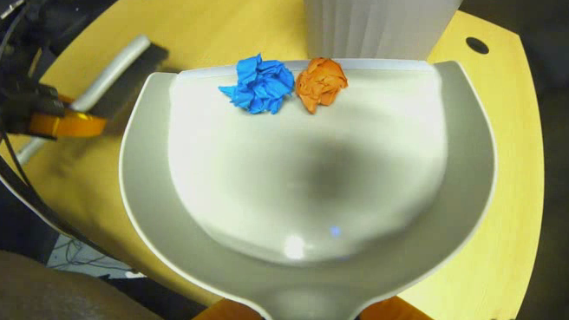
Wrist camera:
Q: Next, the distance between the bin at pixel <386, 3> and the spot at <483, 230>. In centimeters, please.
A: 32.9
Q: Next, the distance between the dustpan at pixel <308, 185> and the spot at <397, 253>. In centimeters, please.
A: 6.9
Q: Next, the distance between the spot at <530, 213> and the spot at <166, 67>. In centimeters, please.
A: 68.0
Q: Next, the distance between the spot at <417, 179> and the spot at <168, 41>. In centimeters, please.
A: 56.1
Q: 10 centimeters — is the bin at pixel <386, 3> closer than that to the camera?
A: no
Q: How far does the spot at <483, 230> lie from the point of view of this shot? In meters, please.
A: 0.285
